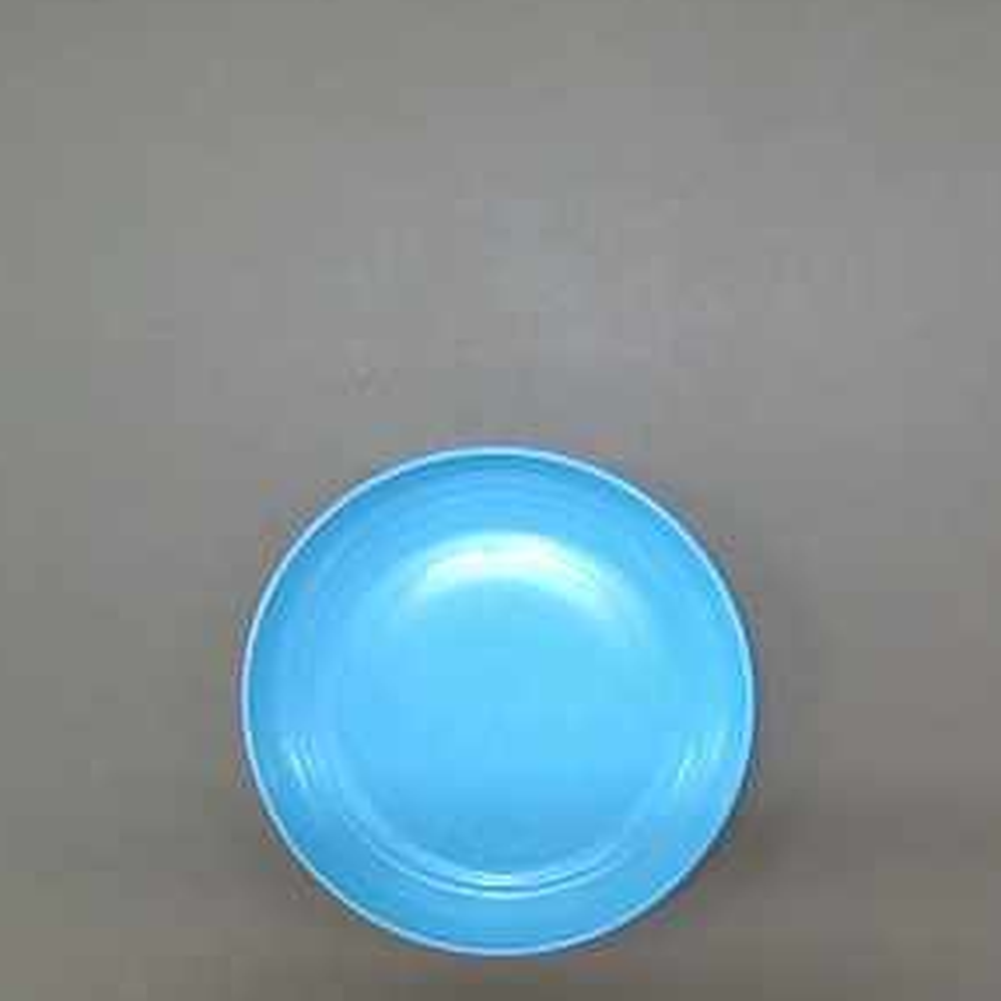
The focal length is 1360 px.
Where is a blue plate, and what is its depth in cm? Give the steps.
Location: (498, 656)
Endpoints: (318, 521), (677, 880)
Size in pixels = sqrt((677 - 318)**2 + (880 - 521)**2) = 508 px
Real size ~ 19.7 cm
Depth = focal length * real size / size in pixels = 1360 * 19.7 / 508 = 52.7 cm
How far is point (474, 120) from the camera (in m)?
0.525
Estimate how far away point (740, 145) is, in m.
0.524
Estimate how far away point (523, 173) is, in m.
0.526
